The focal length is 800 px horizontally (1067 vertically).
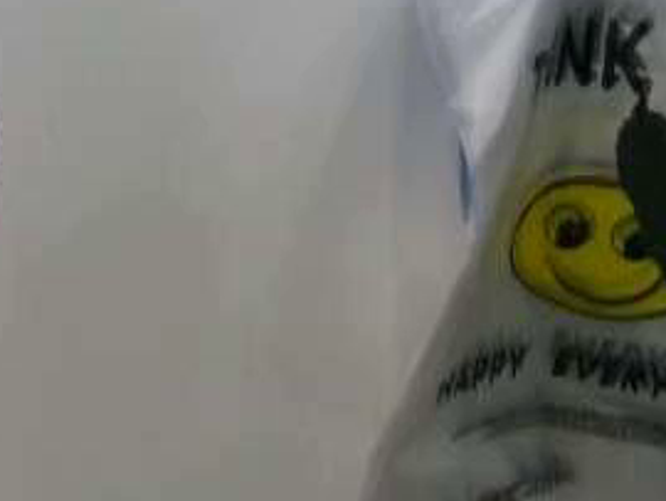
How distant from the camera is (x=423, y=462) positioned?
0.451 meters

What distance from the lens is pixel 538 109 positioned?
0.450 m

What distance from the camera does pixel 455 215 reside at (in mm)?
476

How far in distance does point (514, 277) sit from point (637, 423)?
9.7 centimetres

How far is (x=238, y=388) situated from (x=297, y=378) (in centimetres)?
3.5

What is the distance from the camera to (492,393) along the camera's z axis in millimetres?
485

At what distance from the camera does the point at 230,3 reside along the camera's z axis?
1.371 feet

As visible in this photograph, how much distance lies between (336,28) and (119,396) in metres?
0.204

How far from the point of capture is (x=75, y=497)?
0.482 meters

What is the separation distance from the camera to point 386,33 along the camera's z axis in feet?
1.439

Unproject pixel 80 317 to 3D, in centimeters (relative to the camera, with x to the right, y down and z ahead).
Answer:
(-14.4, 2.9, 45.1)

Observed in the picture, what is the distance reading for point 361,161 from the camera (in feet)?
1.497

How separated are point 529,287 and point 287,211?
14.4 centimetres

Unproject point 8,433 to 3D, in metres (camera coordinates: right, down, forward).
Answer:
(-0.190, 0.081, 0.463)

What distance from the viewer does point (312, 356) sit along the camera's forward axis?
48.5 cm

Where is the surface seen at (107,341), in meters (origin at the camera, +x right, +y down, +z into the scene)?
(-0.130, 0.039, 0.458)

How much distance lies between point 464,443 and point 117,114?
0.781ft

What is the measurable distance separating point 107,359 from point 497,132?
9.52 inches
